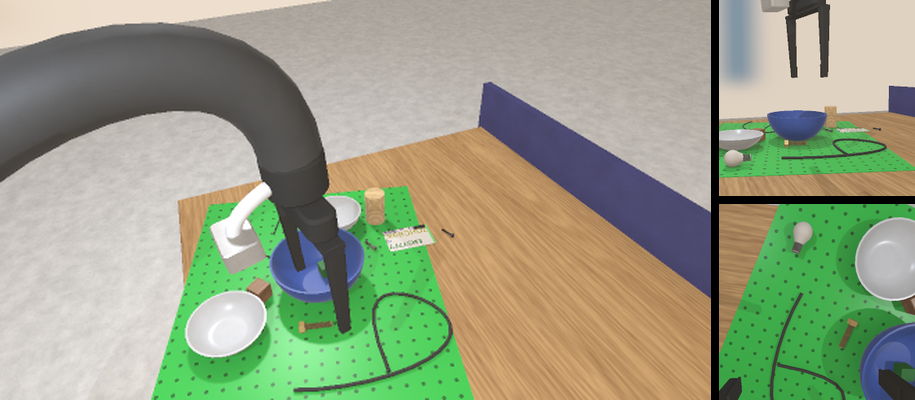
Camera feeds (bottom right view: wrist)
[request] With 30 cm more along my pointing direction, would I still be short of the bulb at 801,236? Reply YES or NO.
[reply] NO
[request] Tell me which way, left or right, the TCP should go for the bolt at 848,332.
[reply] right
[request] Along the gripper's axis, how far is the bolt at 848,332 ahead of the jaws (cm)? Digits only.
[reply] 14.1
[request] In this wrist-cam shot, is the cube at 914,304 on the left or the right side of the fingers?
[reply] right
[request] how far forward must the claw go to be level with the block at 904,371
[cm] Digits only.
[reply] 12.7
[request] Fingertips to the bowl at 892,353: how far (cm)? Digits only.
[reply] 21.7
